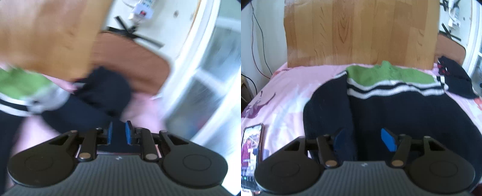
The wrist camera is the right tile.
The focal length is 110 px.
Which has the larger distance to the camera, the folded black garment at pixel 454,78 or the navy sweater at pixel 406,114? The folded black garment
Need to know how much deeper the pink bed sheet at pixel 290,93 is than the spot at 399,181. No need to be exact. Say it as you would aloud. Twenty-four centimetres
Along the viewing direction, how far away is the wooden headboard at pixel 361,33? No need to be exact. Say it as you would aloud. Forty-one centimetres
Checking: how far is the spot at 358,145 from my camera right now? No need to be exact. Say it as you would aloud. Seventeen centimetres
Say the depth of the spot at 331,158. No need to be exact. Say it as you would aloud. Six centimetres
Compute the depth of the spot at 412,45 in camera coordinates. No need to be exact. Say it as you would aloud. Forty-six centimetres
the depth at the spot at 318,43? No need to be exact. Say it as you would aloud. Forty-one centimetres
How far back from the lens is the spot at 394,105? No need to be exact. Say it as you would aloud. Twenty-five centimetres
